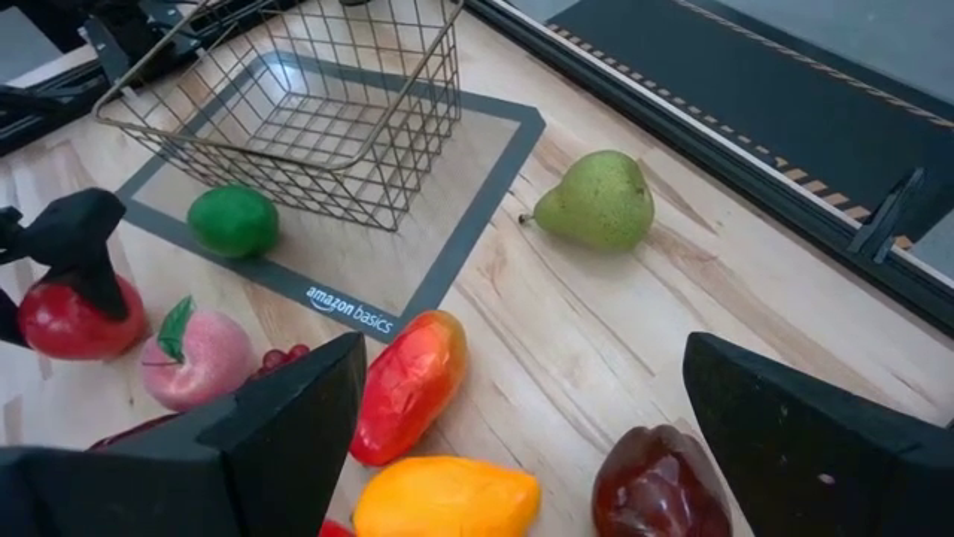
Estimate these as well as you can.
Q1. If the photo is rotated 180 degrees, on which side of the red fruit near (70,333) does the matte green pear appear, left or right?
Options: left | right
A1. left

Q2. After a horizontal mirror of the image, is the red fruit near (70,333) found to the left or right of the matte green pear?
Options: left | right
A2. right

